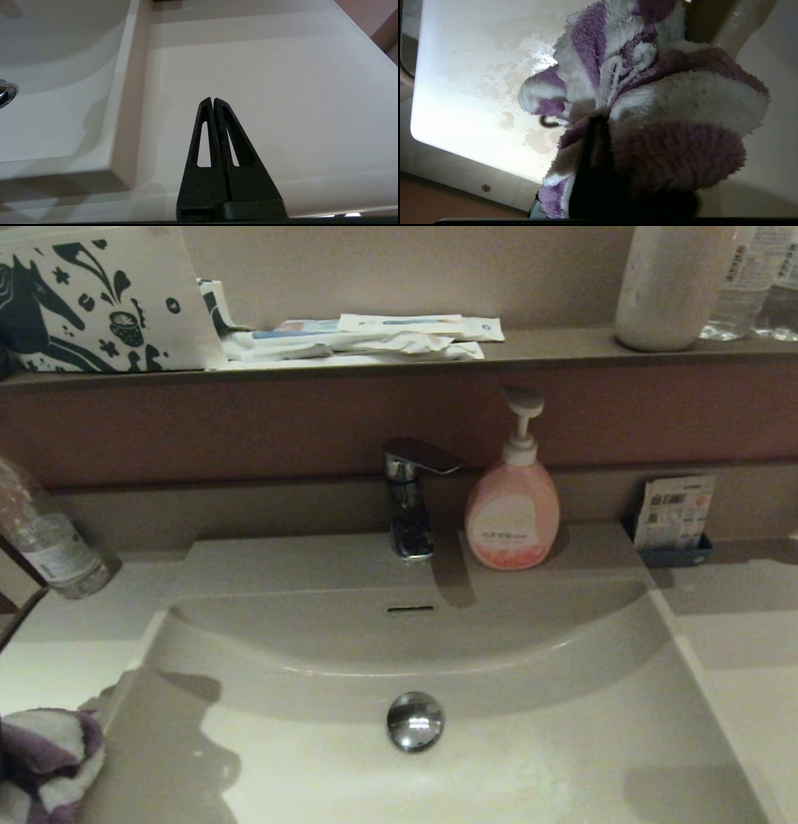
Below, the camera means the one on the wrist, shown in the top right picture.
depth of the spot at pixel (x=474, y=81):
20.7 cm.
range the spot at pixel (x=747, y=26) to the spot at pixel (x=500, y=110):
28.7 cm.
estimated 3D distance, the spot at pixel (x=479, y=24) to the spot at pixel (x=474, y=81):
5.6 cm.
the spot at pixel (x=747, y=26) depth estimate:
22.1 cm.
